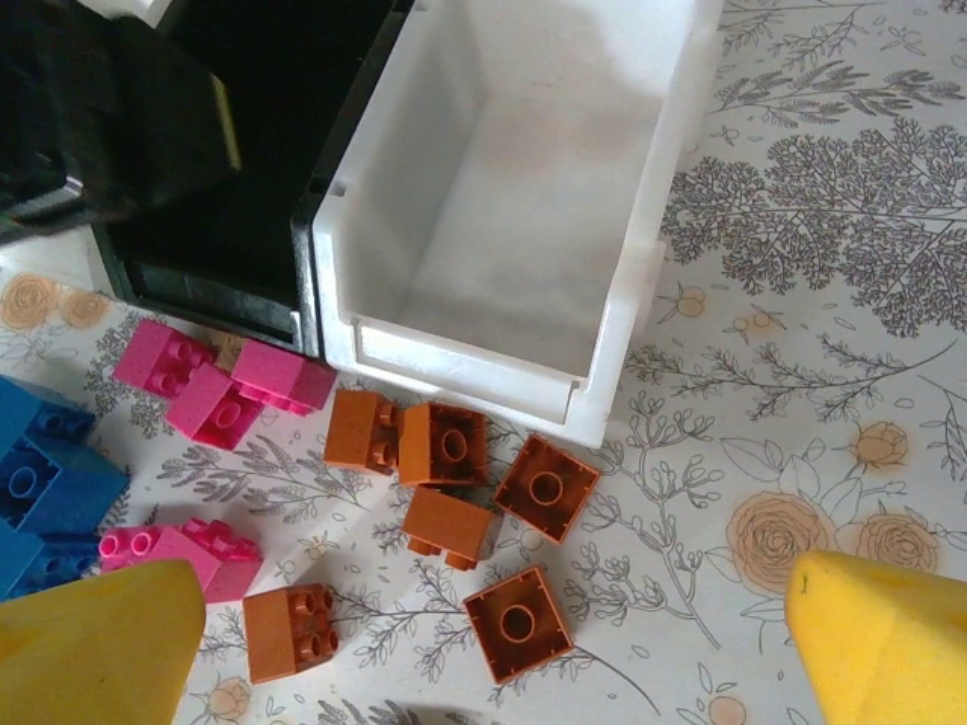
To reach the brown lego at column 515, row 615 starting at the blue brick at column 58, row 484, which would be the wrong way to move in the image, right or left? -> left
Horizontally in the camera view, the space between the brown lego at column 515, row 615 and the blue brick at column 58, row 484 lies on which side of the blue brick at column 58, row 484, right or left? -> right
